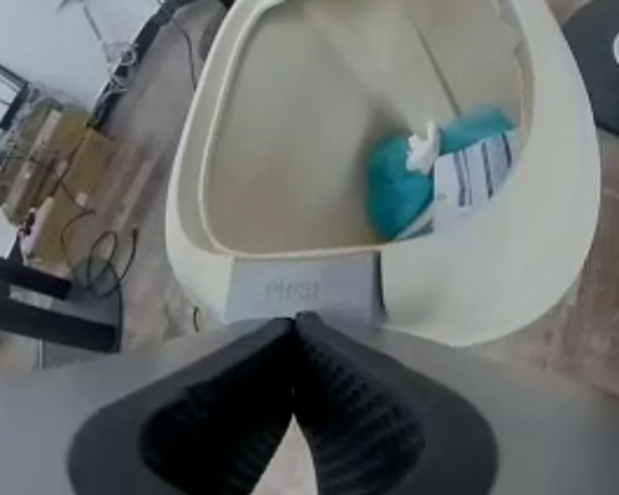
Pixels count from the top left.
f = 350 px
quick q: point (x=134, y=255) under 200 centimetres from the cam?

yes

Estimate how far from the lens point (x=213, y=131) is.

around 23.1 centimetres

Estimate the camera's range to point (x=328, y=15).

around 27.0 centimetres

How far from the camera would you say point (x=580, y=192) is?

around 10.0 centimetres

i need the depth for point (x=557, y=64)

around 10.7 centimetres

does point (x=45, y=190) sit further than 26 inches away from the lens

yes

